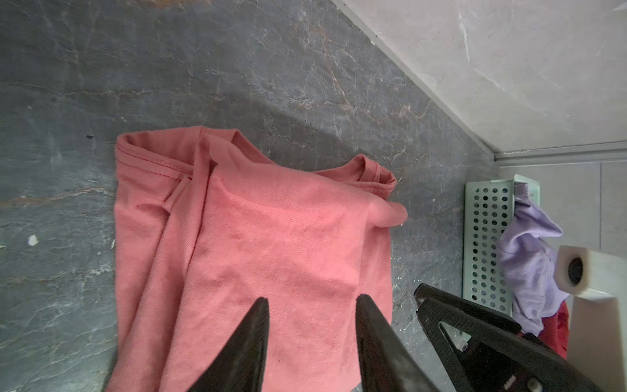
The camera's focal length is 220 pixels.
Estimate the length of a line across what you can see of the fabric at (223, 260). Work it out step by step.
Physical size ≈ 24.6 cm
Edges: (115, 257), (390, 267)
Size in the image = √((390 − 115)² + (267 − 257)²) = 275 px
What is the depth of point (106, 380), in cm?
13.8
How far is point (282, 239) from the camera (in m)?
0.166
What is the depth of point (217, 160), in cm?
14.4
